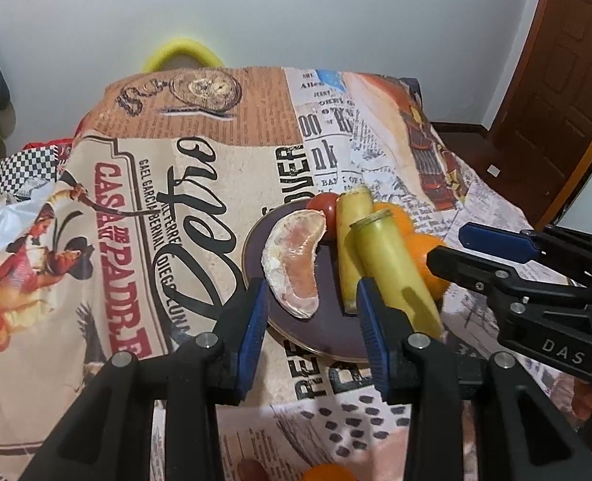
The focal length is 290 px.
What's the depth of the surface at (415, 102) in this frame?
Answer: 53 centimetres
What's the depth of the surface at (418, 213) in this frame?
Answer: 34 centimetres
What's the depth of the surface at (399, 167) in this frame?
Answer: 39 centimetres
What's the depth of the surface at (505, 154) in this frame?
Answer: 168 centimetres
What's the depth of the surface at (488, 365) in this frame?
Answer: 6 centimetres
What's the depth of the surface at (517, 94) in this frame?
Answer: 141 centimetres
